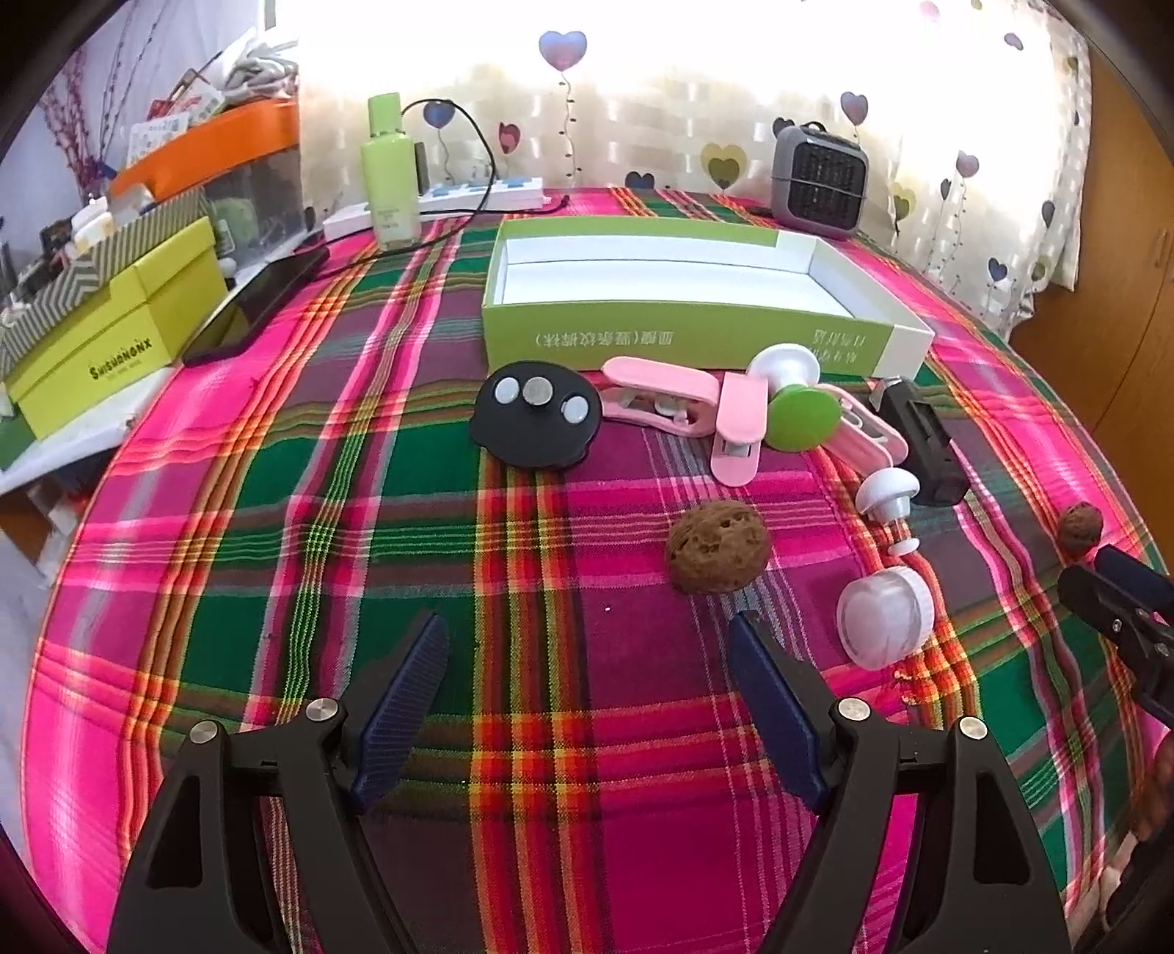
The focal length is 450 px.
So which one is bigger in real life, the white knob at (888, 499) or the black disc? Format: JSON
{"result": "black disc"}
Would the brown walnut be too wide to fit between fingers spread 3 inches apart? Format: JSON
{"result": false}
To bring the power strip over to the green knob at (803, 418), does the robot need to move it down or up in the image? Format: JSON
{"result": "down"}
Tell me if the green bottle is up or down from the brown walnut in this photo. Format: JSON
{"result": "up"}
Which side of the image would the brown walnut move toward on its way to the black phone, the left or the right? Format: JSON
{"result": "left"}
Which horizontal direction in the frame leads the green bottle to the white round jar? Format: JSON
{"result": "right"}
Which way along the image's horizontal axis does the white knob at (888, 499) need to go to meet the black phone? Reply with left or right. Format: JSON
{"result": "left"}
